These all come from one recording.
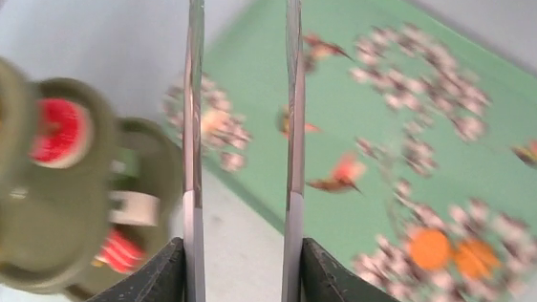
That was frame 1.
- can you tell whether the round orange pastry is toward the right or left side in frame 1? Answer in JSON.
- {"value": "right"}
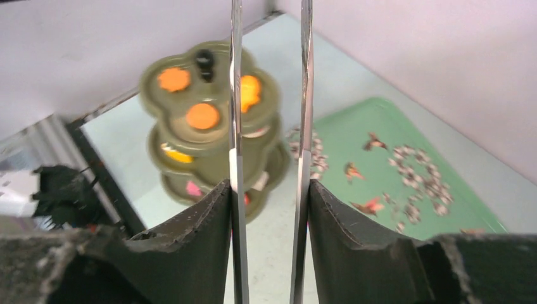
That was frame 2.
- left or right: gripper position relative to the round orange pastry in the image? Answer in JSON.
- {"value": "right"}
